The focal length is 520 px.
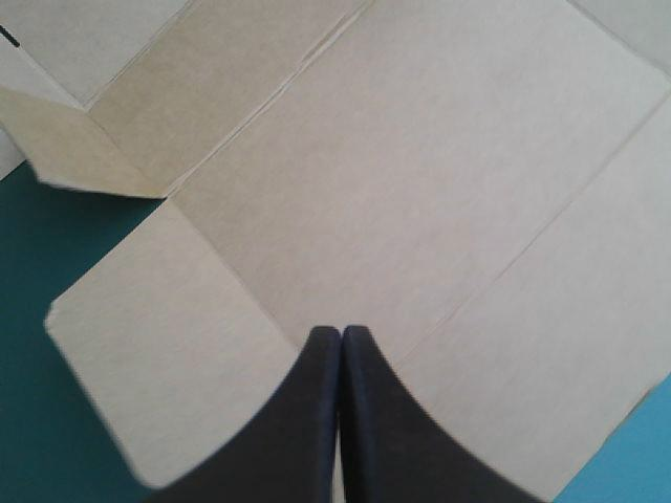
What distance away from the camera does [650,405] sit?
0.278 meters

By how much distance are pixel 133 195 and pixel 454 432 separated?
0.763 ft

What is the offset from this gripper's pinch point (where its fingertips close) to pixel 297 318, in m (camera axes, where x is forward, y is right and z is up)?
(0.184, -0.023, -0.022)

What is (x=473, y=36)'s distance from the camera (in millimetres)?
367

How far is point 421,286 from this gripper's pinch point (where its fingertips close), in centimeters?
19.2

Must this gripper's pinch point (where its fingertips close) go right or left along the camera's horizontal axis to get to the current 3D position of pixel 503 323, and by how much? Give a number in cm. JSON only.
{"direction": "right", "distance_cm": 9.5}

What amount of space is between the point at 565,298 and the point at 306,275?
151 millimetres

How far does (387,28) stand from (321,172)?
0.398 feet

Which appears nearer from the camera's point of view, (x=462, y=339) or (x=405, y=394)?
(x=405, y=394)

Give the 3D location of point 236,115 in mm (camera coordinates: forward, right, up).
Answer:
(358, -68, 77)

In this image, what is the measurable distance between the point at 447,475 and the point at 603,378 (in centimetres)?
26.0

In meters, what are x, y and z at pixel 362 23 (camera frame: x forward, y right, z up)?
(0.376, 0.020, 0.147)

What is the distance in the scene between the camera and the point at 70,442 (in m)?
0.288

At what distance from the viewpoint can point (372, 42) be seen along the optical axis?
1.214 ft

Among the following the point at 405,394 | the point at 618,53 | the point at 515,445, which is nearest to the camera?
the point at 405,394

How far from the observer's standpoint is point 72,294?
0.321m

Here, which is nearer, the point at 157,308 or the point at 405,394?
the point at 405,394

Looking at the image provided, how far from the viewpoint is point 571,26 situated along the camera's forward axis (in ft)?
1.197

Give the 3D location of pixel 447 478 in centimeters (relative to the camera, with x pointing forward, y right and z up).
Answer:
(6.5, 1.4, -3.1)

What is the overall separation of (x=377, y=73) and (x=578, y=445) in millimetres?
257

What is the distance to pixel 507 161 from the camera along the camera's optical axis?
332 mm

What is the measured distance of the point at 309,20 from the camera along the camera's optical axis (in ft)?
1.245

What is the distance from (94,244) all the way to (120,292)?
0.038 metres

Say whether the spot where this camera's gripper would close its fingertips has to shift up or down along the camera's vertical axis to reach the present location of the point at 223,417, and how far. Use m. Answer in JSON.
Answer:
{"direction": "down", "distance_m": 0.074}

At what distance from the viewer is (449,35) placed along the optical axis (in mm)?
369

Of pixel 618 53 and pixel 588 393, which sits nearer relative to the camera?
pixel 588 393

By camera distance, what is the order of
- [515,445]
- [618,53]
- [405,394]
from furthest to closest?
[618,53]
[515,445]
[405,394]
